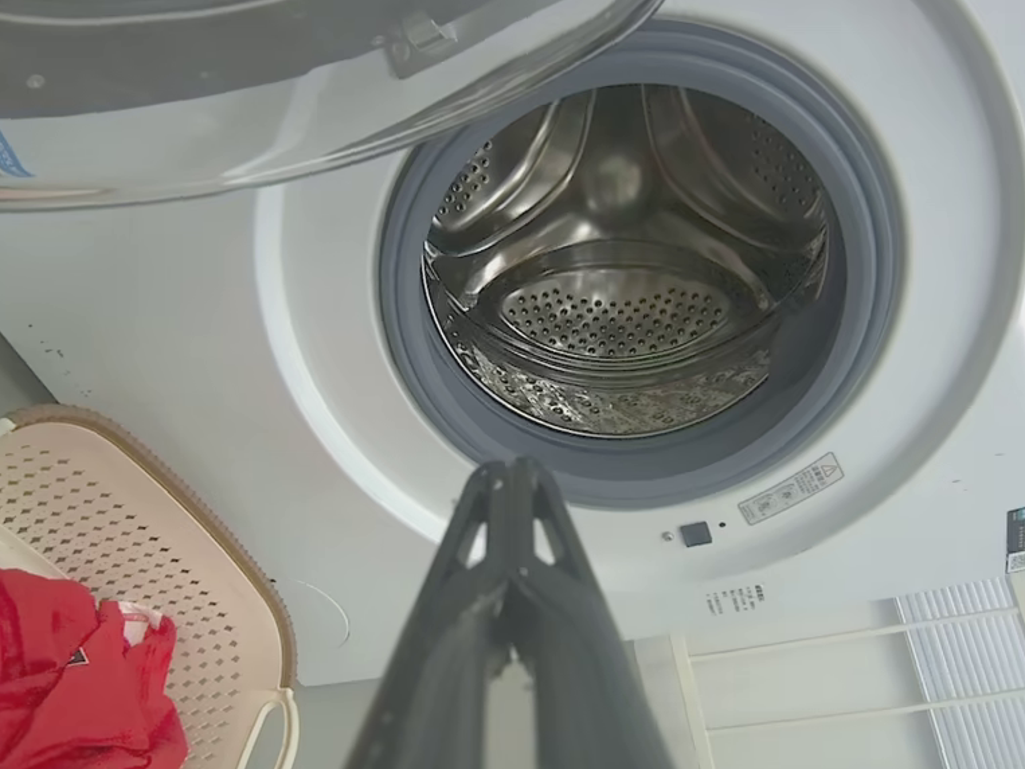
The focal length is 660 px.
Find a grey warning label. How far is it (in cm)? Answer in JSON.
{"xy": [822, 471], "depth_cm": 50.4}
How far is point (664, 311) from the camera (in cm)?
83.0
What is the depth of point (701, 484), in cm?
52.7
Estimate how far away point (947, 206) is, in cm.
38.5
